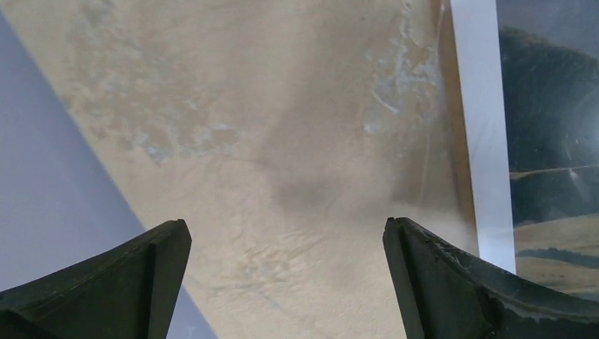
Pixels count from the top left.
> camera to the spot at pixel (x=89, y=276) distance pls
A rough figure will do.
about 3 in
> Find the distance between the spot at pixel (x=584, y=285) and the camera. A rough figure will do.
about 5 in
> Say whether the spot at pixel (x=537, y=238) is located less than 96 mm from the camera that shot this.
no
